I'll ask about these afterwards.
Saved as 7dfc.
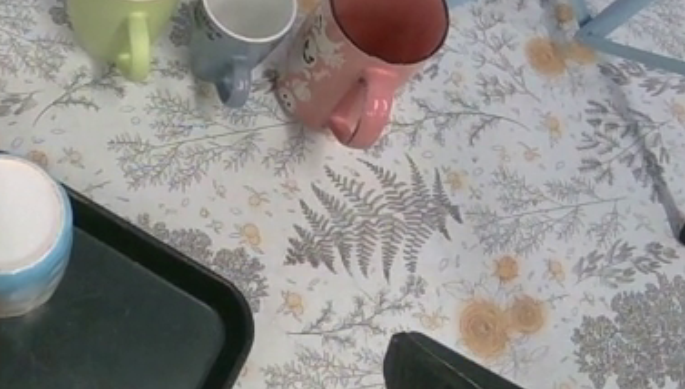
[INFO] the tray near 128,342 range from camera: 51.3 cm.
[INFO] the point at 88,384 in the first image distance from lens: 49.2 cm.
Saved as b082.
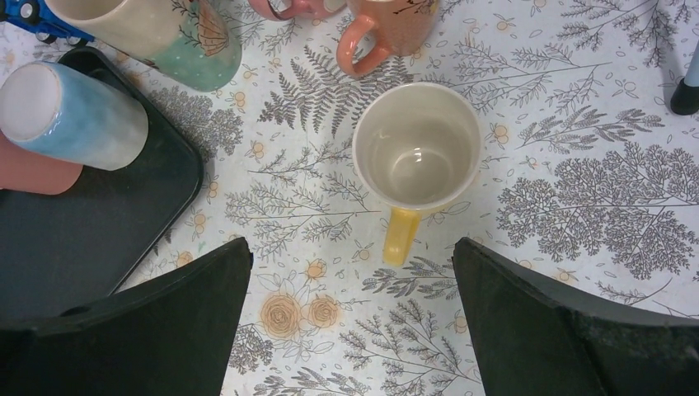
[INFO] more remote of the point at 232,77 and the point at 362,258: The point at 232,77.
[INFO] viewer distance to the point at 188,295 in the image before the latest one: 54.1 cm.
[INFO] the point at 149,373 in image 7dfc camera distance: 51.1 cm.
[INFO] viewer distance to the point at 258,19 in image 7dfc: 58.2 cm.
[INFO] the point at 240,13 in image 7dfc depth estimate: 58.4 cm.
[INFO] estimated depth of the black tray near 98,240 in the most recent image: 38.5 cm.
